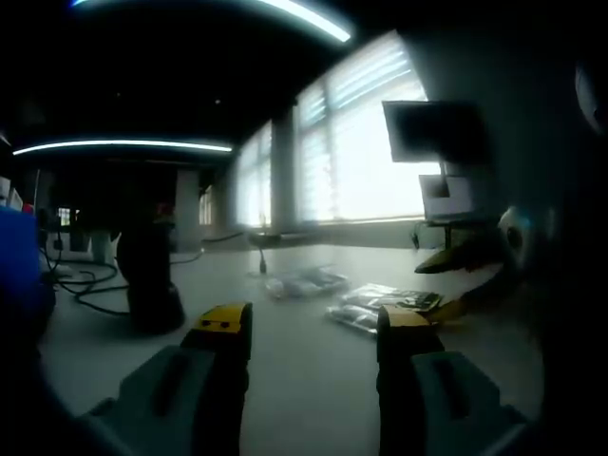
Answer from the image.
1. Given the point at (428,244) and the point at (460,321), return the one farther from the camera.
The point at (428,244).
2. What's the depth to the point at (374,368) (inches)?
6.4 in.
3. How far do you reckon the point at (374,368) is from the point at (428,244) (inches)?
52.7 in.
